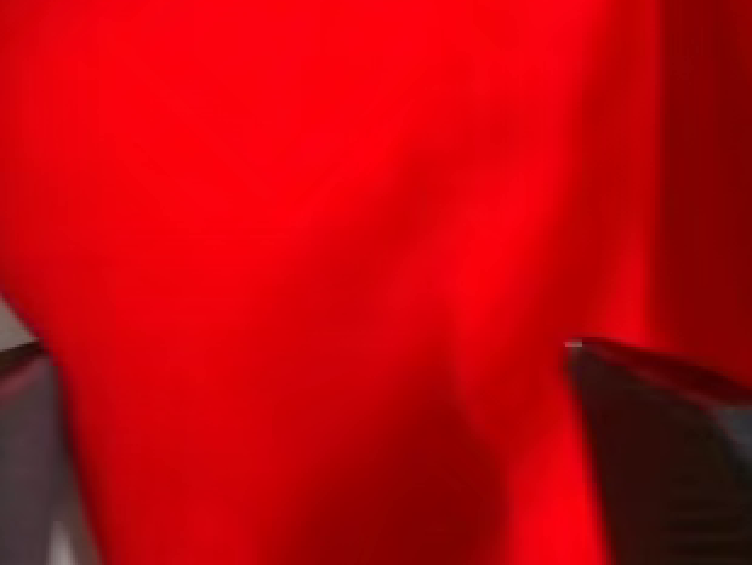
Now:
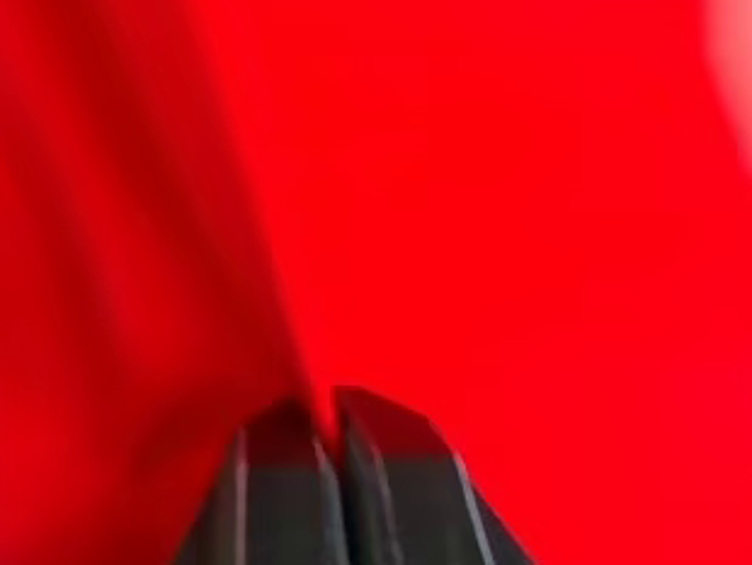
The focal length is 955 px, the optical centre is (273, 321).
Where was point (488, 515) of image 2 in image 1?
on the gripper
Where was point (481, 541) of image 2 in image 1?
on the gripper
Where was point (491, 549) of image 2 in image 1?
on the gripper
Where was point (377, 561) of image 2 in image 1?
on the gripper
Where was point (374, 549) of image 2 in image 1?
on the gripper
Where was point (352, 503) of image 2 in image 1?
on the gripper
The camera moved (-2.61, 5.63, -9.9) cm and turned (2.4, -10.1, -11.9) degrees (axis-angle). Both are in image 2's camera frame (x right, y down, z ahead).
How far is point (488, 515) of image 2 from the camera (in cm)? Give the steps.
In image 1: it moves with the camera, so can't triangulate
Estimated depth ≈ 7.0 cm
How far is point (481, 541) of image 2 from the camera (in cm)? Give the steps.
In image 1: it moves with the camera, so can't triangulate
Estimated depth ≈ 6.7 cm
